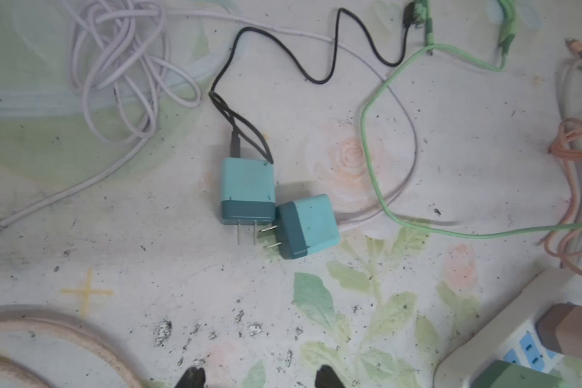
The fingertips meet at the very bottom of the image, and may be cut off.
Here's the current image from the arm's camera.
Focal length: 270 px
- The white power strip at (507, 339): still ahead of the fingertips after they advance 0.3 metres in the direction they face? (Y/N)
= N
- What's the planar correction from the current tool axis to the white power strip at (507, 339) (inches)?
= right: 8.8, down: 4.1
